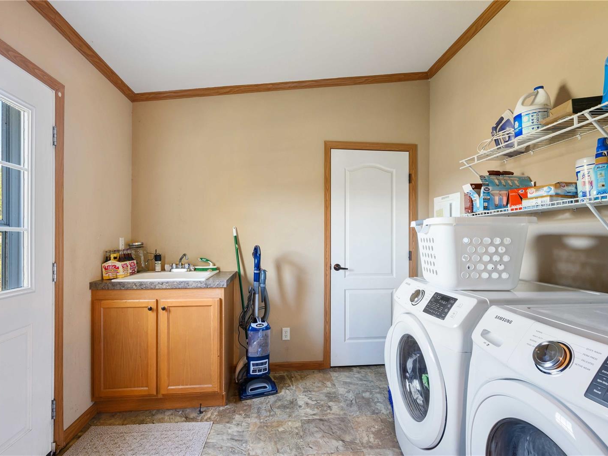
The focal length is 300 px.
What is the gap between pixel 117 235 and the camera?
2.35 meters

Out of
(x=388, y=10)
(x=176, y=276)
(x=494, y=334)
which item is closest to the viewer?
(x=494, y=334)

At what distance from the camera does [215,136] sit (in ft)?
8.74

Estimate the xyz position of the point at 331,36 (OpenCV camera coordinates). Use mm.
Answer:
(189, -1296, 2034)

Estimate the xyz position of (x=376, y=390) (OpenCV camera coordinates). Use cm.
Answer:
(57, 126, 234)

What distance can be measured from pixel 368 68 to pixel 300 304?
2.12 metres

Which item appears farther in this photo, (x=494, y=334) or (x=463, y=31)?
(x=463, y=31)

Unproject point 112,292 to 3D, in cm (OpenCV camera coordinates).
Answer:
(-129, 44, 205)

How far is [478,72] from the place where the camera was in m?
2.10

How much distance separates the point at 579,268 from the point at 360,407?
5.14 feet

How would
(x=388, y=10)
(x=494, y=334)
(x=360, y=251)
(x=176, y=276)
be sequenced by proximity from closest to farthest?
(x=494, y=334), (x=388, y=10), (x=176, y=276), (x=360, y=251)

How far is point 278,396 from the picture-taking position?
225 centimetres

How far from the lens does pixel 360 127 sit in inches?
109

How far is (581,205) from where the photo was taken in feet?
3.79

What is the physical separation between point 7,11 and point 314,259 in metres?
2.35

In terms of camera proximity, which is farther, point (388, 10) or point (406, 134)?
point (406, 134)

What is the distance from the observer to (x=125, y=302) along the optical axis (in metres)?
2.05

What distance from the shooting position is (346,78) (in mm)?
2684

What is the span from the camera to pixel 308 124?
8.97 ft

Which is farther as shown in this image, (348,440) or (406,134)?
(406,134)

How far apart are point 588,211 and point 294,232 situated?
1932 millimetres

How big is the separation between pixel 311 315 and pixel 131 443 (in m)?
1.51

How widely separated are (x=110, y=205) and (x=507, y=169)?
2.73 meters
